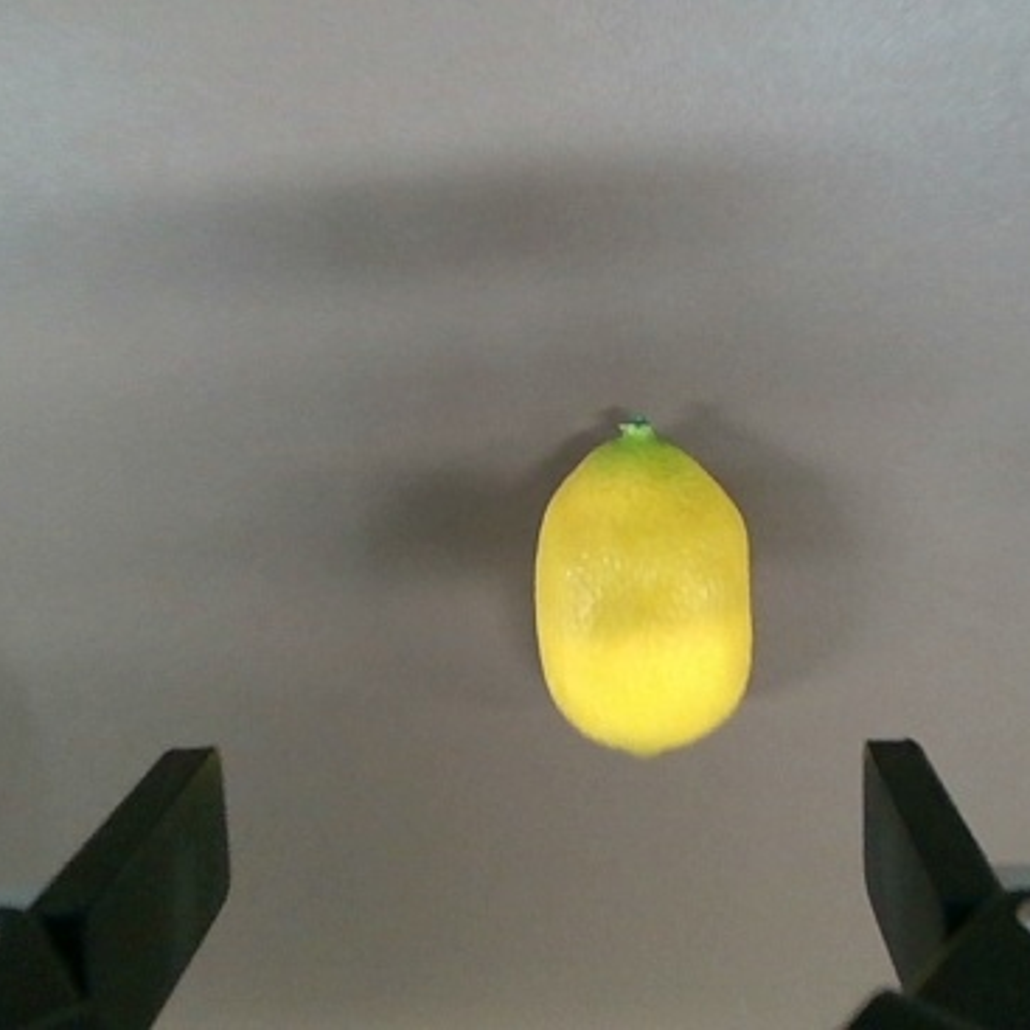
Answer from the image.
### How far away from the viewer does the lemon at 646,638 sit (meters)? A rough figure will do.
~0.28 meters

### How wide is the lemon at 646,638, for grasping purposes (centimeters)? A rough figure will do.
~6 centimeters

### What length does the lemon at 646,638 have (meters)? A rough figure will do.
~0.09 meters

